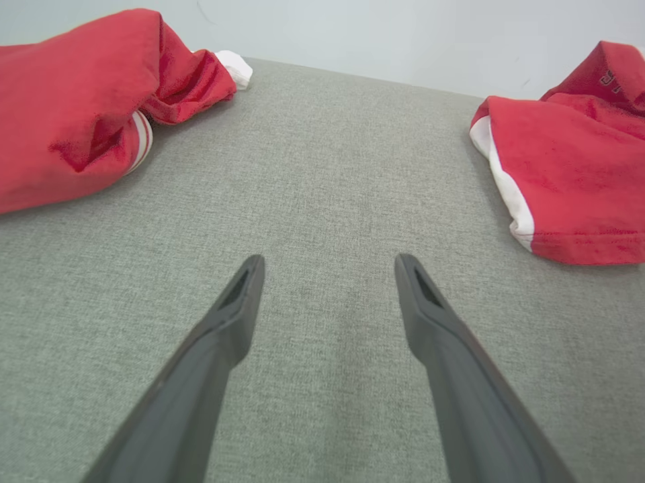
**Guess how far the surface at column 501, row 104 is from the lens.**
I'd estimate 0.238 meters.

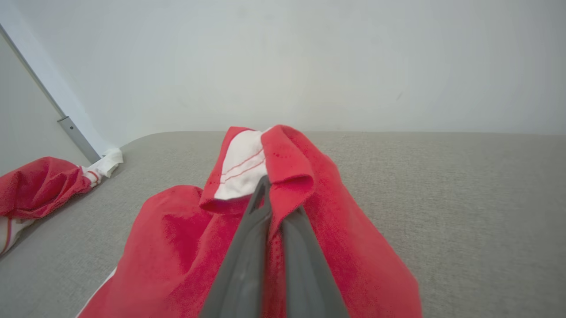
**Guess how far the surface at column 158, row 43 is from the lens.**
I'd estimate 0.551 meters.

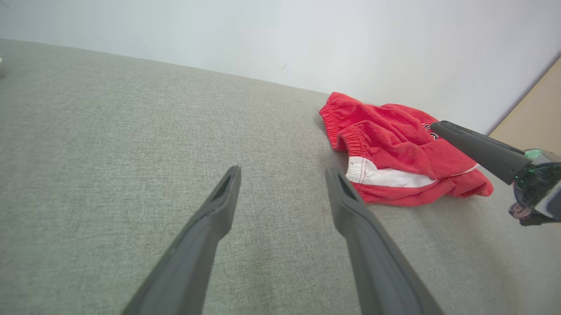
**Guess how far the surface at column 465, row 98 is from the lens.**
I'd estimate 0.878 meters.

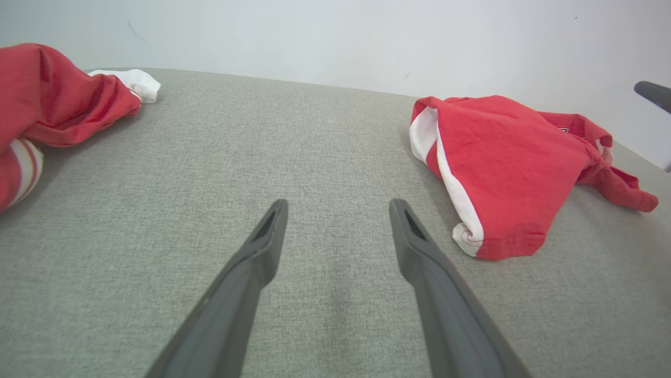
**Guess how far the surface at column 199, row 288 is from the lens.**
I'd estimate 0.141 meters.

